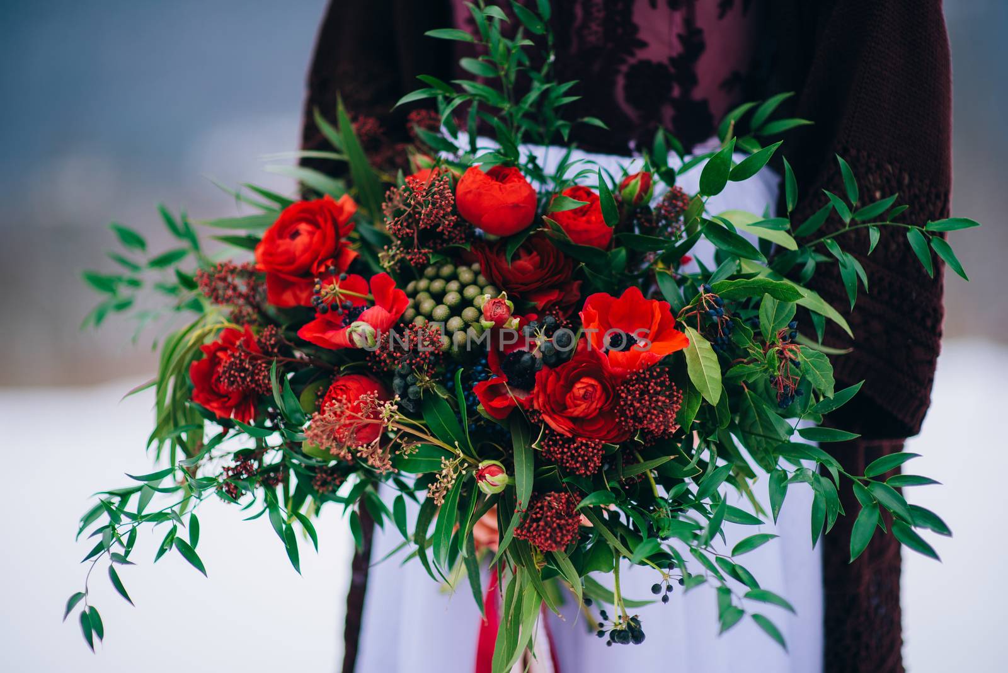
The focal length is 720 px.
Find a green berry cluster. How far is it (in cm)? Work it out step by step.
Pixel: (450, 300)
Edges: (406, 289), (482, 310)
Size in the image = √((482 - 406)² + (310 - 289)²) = 79 px
True size ≈ 4.9 cm
Depth = focal length · true size / size in the image = 720 · 4.9 / 79 = 44.7 cm
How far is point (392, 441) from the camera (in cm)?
44.2
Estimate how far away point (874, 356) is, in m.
0.530
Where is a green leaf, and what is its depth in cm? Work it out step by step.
Pixel: (522, 460)
Edges: (519, 414), (525, 508)
Size in the image = √((525 - 519)² + (508 - 414)²) = 94 px
True size ≈ 5.4 cm
Depth = focal length · true size / size in the image = 720 · 5.4 / 94 = 41.4 cm
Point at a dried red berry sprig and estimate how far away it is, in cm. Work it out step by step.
Pixel: (421, 220)
Edges: (393, 268), (446, 175)
Size in the image = √((446 - 393)² + (268 - 175)²) = 107 px
True size ≈ 6.9 cm
Depth = focal length · true size / size in the image = 720 · 6.9 / 107 = 46.4 cm
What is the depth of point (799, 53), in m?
0.601
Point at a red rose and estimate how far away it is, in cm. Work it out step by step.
Pixel: (305, 248)
Edges: (266, 299), (346, 195)
Size in the image = √((346 - 266)² + (299 - 195)²) = 131 px
True size ≈ 8.9 cm
Depth = focal length · true size / size in the image = 720 · 8.9 / 131 = 48.9 cm
